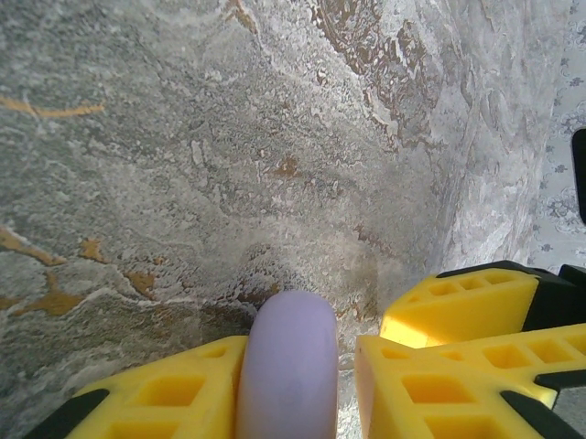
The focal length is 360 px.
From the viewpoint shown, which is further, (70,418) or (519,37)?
(519,37)

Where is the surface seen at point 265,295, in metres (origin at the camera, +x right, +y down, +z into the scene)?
(-0.009, 0.022, 0.103)

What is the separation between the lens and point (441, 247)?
20.9 cm

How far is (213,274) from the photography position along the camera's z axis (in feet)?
0.29

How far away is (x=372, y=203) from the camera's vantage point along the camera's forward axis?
14.0cm

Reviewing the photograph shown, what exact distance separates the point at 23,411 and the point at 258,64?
84 millimetres

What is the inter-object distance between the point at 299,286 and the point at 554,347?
0.251 feet

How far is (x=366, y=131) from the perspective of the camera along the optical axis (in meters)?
0.13

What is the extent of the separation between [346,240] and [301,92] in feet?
0.18

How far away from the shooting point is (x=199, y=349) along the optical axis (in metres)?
0.08

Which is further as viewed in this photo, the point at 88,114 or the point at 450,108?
the point at 450,108

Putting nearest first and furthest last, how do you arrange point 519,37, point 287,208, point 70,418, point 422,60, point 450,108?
point 70,418 < point 287,208 < point 422,60 < point 450,108 < point 519,37

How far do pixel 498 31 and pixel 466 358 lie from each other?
0.708 feet

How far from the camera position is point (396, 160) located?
0.491 ft

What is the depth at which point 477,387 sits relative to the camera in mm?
63

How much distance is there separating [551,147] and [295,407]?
1.927 ft

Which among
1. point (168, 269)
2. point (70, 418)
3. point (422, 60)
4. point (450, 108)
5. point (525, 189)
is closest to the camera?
point (70, 418)

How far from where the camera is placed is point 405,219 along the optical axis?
0.17 meters

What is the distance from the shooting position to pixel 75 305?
0.213 ft

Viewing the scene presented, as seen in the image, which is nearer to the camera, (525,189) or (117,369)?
(117,369)

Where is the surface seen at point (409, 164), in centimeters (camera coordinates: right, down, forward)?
(5.0, -2.5, 15.9)

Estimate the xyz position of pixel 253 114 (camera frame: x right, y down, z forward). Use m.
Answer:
(-0.011, -0.026, 0.089)

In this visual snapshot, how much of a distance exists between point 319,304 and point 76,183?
57mm
